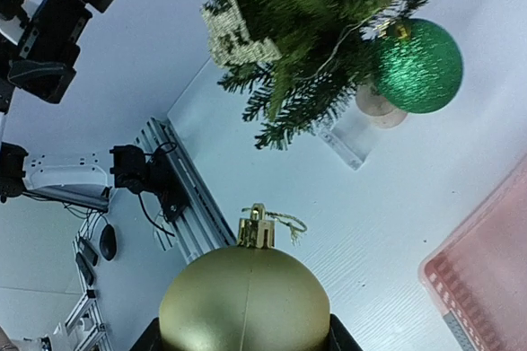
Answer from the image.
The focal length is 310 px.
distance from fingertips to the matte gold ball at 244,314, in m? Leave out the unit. 0.030
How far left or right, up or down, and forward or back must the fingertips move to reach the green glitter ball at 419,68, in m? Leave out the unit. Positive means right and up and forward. 0.121, 0.074, 0.134
